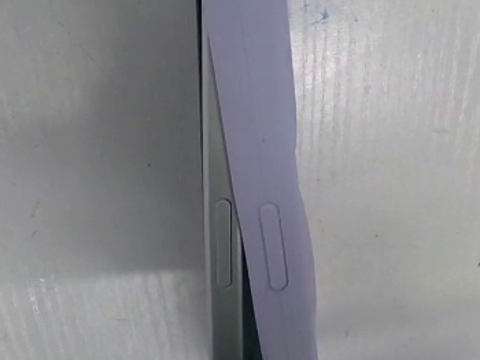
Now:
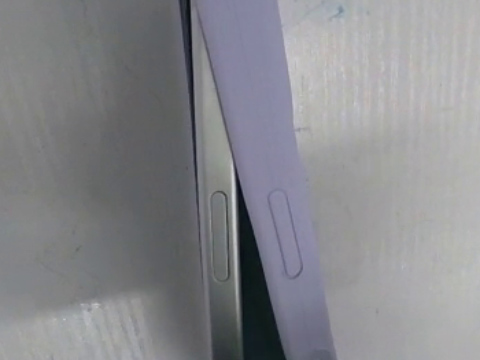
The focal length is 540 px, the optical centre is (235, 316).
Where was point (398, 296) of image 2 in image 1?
[371, 322]
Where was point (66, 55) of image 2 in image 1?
[30, 38]
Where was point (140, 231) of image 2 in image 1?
[98, 222]
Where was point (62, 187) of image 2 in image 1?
[21, 170]
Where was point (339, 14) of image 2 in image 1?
[323, 20]
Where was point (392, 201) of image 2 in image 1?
[371, 223]
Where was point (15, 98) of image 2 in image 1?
out of view
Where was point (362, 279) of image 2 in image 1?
[332, 300]
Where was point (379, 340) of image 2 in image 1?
out of view
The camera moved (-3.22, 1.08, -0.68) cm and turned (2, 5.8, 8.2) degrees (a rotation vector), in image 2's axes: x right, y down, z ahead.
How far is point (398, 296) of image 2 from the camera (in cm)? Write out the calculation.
In image 1: (371, 322)
Lens distortion: small
Without the rotation = (371, 322) rotated by (-2, -5.8, -8.2) degrees = (315, 325)
Disparity in x = 315 - 398 = -83 px
Pixels from centre = 315 - 235 = 80 px
Depth = (focal length · move right - pixels from centre · move ahead) / disparity = (540 · (-3.22) - 80 · (-0.68)) / (-83) = (-1738.8 - (-54.4)) / (-83) = -1684.4 / (-83) = 20.3 cm
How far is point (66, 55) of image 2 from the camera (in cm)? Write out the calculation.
In image 1: (30, 38)
Lens distortion: small
Without the rotation = (30, 38) rotated by (-2, -5.8, -8.2) degrees = (-69, 85)
Disparity in x = -69 - 66 = -135 px
Pixels from centre = -69 - 235 = -304 px
Depth = (focal length · move right - pixels from centre · move ahead) / disparity = (540 · (-3.22) - (-304) · (-0.68)) / (-135) = (-1738.8 - 206.72) / (-135) = -1945.52 / (-135) = 14.4 cm
